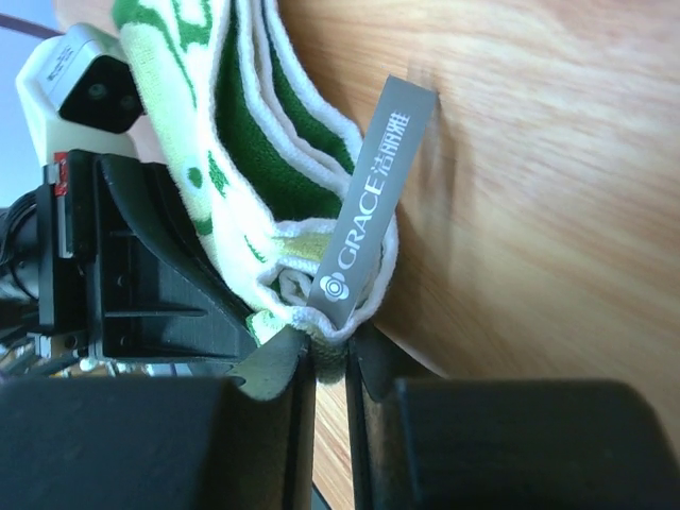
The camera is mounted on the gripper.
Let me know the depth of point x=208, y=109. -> 5 inches.
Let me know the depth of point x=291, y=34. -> 5 inches.
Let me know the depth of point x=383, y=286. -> 5 inches.
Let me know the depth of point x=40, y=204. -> 7 inches.
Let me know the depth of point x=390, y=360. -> 4 inches.
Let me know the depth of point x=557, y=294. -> 3 inches.
